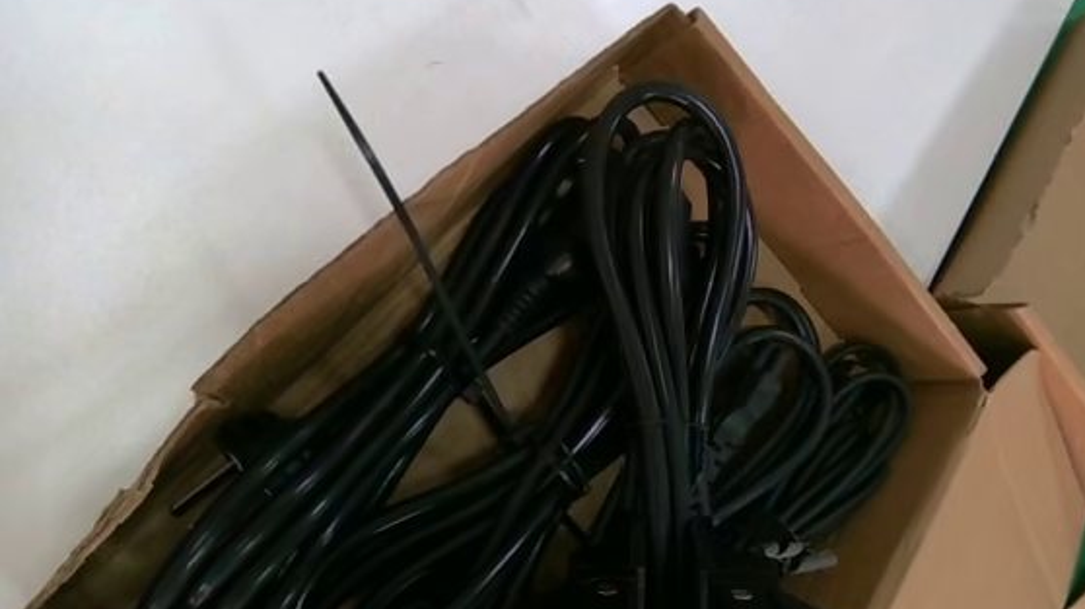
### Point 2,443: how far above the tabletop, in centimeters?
0.0 cm.

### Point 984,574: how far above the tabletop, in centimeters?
2.2 cm.

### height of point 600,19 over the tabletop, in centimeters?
0.0 cm.

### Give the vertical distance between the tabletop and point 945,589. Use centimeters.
2.8 cm.

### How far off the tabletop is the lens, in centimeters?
24.7 cm.

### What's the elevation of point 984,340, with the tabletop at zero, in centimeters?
2.4 cm.

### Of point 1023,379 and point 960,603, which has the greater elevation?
Point 1023,379.

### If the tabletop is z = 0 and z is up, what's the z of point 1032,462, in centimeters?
3.0 cm.

